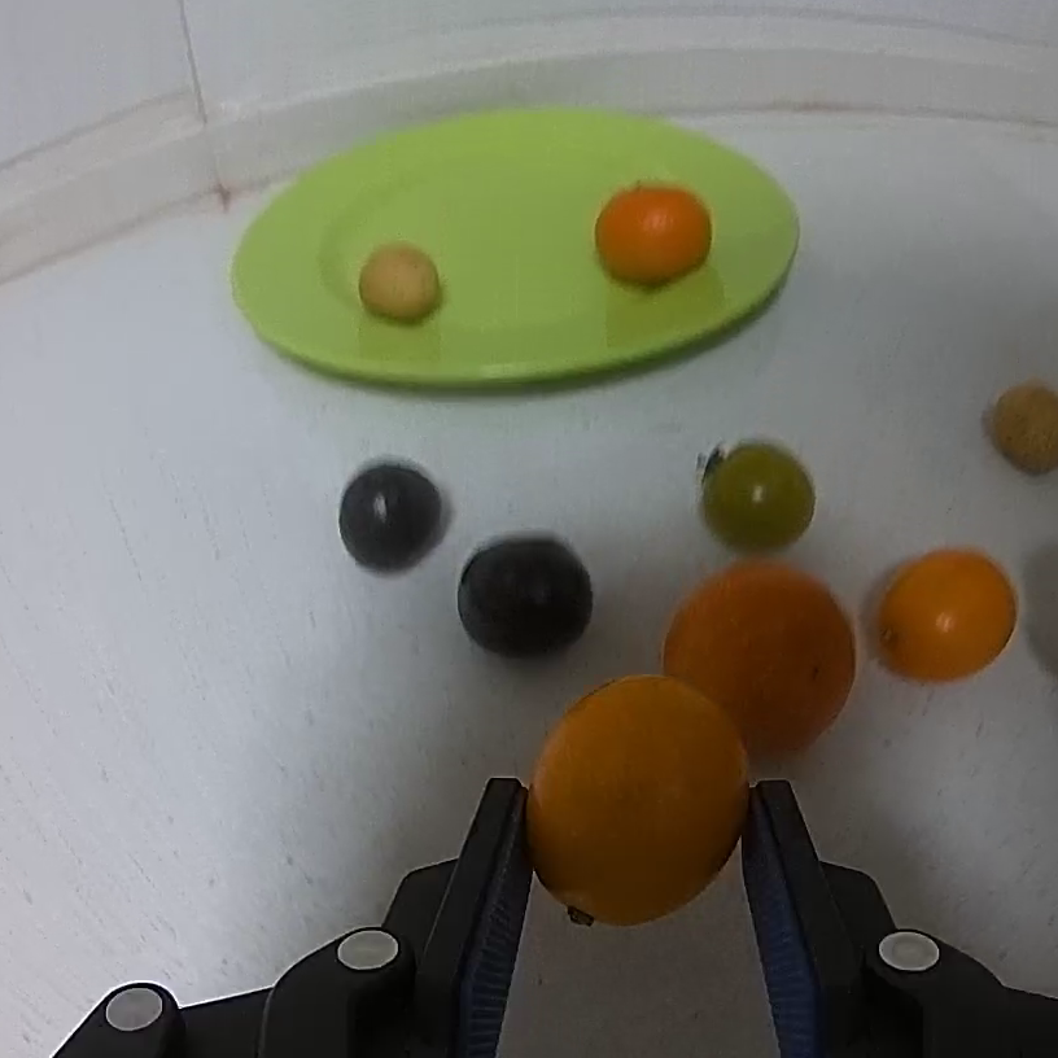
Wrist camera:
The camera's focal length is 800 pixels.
check: width of the small orange fruit at x=634, y=817 < 1.2 cm? Answer: no
Order the lime green plate at x=498, y=196 and the small tan fruit at x=1031, y=419 by distance to the camera: which is closest? Answer in a sentence. Answer: The nearer one is the small tan fruit.
